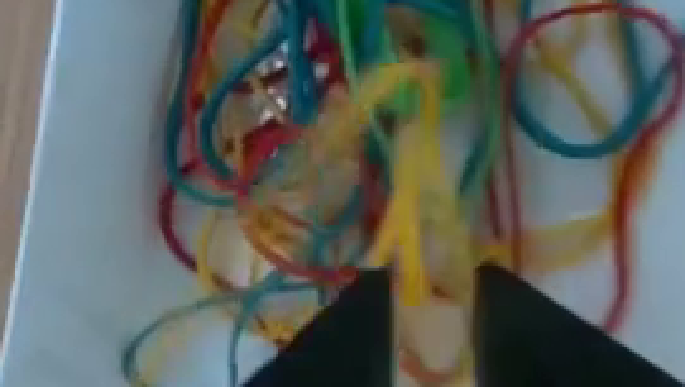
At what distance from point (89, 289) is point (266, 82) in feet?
0.23

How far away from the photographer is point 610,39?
0.584 ft

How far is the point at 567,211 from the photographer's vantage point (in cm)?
17.9

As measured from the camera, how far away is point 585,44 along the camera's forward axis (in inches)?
7.00

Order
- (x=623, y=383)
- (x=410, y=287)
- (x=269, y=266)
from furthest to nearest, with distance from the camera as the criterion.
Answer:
(x=269, y=266) > (x=410, y=287) > (x=623, y=383)

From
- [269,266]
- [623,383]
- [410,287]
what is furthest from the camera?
[269,266]

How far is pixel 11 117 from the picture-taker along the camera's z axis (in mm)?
206

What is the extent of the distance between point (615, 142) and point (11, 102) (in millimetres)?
145

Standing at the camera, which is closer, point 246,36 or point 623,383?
point 623,383

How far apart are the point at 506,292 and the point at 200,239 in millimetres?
105

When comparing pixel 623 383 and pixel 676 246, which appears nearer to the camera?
pixel 623 383

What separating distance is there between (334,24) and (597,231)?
7.3cm

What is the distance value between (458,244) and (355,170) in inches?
1.01

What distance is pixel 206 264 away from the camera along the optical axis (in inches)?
7.51

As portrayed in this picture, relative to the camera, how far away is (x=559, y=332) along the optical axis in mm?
84

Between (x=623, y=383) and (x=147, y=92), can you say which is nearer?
(x=623, y=383)

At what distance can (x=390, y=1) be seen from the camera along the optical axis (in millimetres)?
163

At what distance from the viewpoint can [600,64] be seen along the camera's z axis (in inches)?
7.00

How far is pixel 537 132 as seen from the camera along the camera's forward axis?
17.4 centimetres

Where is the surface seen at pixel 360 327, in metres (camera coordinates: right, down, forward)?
(0.002, 0.014, 0.085)

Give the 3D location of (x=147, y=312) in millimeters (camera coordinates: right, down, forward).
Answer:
(-47, 28, 200)

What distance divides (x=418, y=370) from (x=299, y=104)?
61 millimetres

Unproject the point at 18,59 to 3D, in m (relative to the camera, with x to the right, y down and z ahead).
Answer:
(-0.081, -0.034, 0.205)
